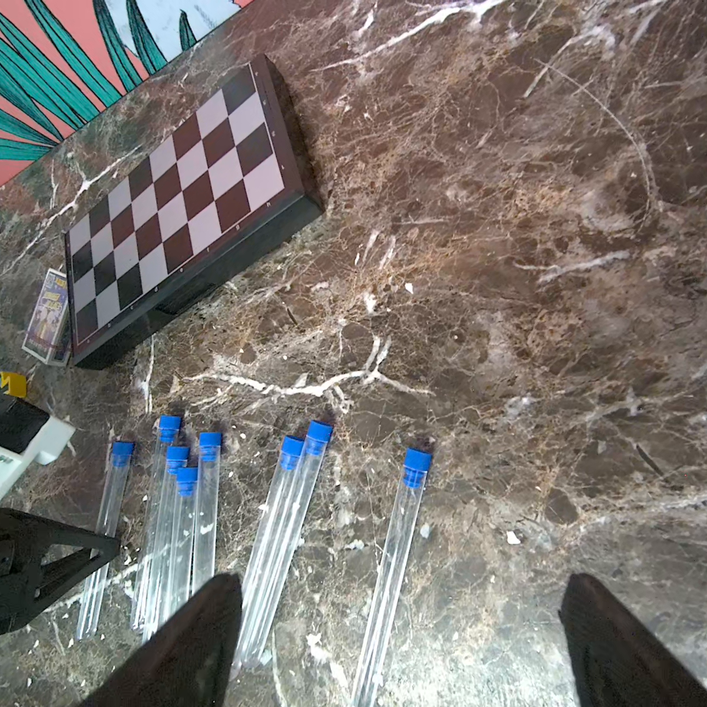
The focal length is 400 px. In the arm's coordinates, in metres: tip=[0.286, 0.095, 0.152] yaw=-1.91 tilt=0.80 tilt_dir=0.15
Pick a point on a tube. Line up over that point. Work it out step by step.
Tube: at (403, 519)
Where the gripper would land: (511, 516)
Error right in the image ~ -0.066 m
Error up in the image ~ -0.005 m
Image right, in the arm's axes = (cos(yaw), sin(yaw)) = (cos(-1.91), sin(-1.91)) = (-0.333, -0.943)
Image up, in the arm's axes = (-sin(yaw), cos(yaw)) = (0.943, -0.333)
Move = error right * image right + error up * image up = -0.066 * (-0.333, -0.943) + (-0.005) * (0.943, -0.333) = (0.017, 0.064) m
Goal = tip + move = (0.286, 0.095) + (0.017, 0.064) = (0.303, 0.159) m
Length of the move = sqrt(0.017**2 + 0.064**2) = 0.066 m
Lined up before the move (within 0.02 m)? 0.066 >= 0.02, so no
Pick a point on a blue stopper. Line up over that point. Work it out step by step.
Blue stopper: at (419, 460)
Where the gripper would land: (511, 516)
Error right in the image ~ -0.051 m
Error up in the image ~ 0.028 m
Image right, in the arm's axes = (cos(yaw), sin(yaw)) = (cos(-1.91), sin(-1.91)) = (-0.333, -0.943)
Image up, in the arm's axes = (-sin(yaw), cos(yaw)) = (0.943, -0.333)
Move = error right * image right + error up * image up = -0.051 * (-0.333, -0.943) + 0.028 * (0.943, -0.333) = (0.043, 0.039) m
Goal = tip + move = (0.286, 0.095) + (0.043, 0.039) = (0.329, 0.134) m
Length of the move = sqrt(0.043**2 + 0.039**2) = 0.058 m
Lined up before the move (within 0.02 m)? 0.058 >= 0.02, so no
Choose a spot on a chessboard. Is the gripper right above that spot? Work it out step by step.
Chessboard: at (218, 197)
Where the gripper would land: (511, 516)
Error right in the image ~ -0.212 m
Error up in the image ~ 0.220 m
Image right, in the arm's axes = (cos(yaw), sin(yaw)) = (cos(-1.91), sin(-1.91)) = (-0.333, -0.943)
Image up, in the arm's axes = (-sin(yaw), cos(yaw)) = (0.943, -0.333)
Move = error right * image right + error up * image up = -0.212 * (-0.333, -0.943) + 0.220 * (0.943, -0.333) = (0.278, 0.127) m
Goal = tip + move = (0.286, 0.095) + (0.278, 0.127) = (0.564, 0.222) m
Length of the move = sqrt(0.278**2 + 0.127**2) = 0.306 m
Lined up (within 0.02 m)? 0.306 >= 0.02, so no
